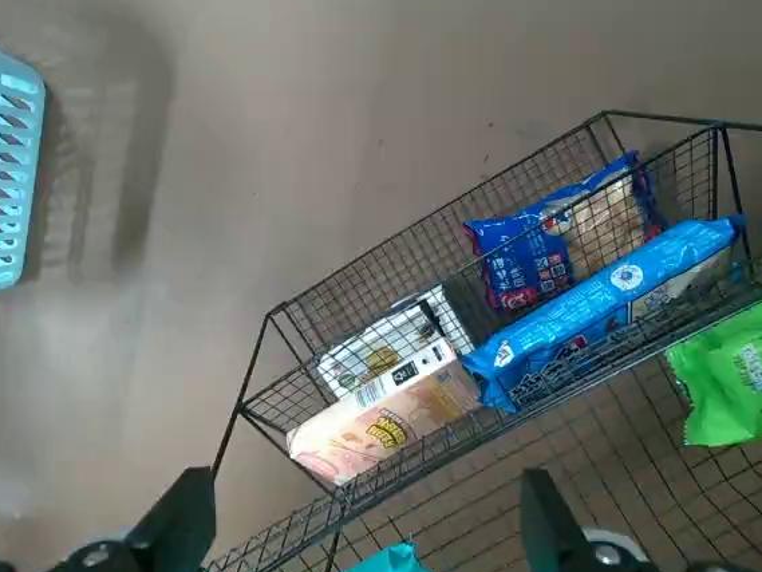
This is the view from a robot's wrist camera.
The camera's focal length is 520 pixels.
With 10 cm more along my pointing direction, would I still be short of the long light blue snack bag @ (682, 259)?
yes
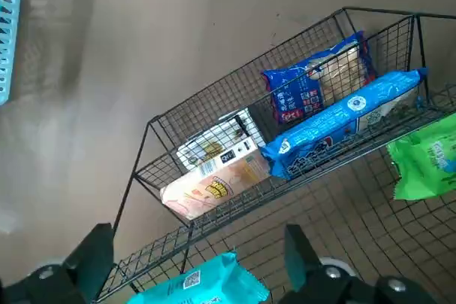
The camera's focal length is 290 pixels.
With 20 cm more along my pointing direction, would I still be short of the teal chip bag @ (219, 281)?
no
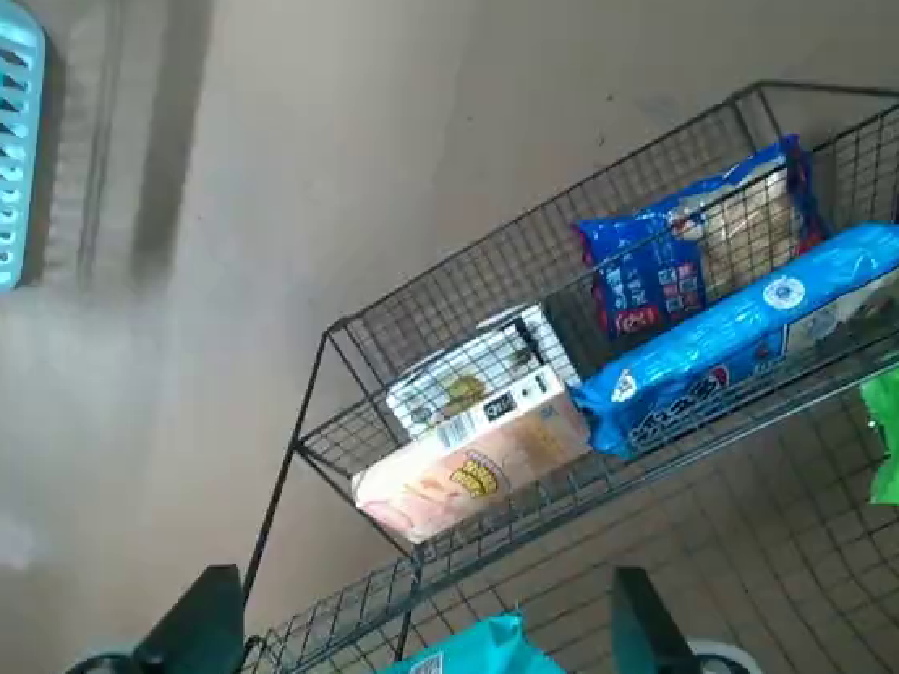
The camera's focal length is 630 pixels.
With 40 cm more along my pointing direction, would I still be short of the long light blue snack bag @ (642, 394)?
no
